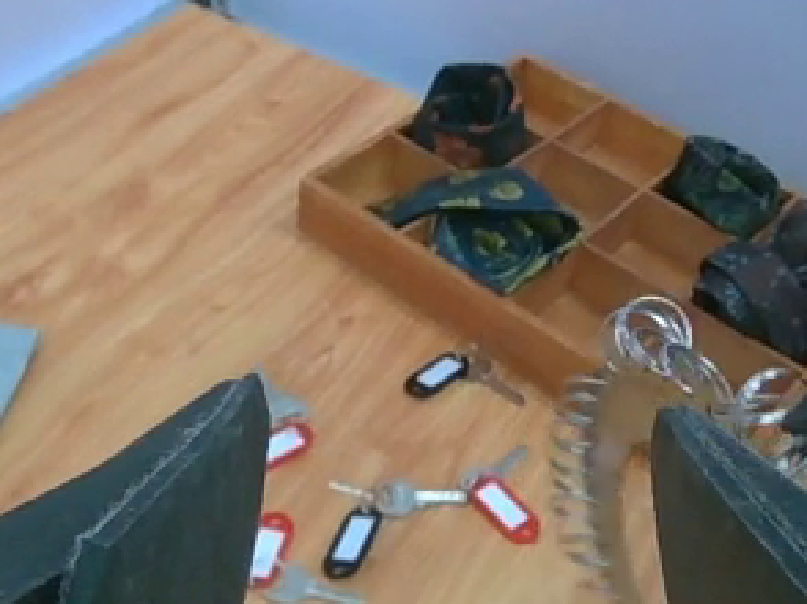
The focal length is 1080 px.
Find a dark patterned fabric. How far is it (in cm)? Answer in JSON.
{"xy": [503, 229], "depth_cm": 70.0}
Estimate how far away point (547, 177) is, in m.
0.805
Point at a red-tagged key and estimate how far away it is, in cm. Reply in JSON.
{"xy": [278, 528], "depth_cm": 57.6}
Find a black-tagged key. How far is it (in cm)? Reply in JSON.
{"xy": [349, 544], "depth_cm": 56.9}
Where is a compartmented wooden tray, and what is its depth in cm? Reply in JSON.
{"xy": [599, 157], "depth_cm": 86.4}
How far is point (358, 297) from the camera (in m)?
0.721
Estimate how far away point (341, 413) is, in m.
0.644
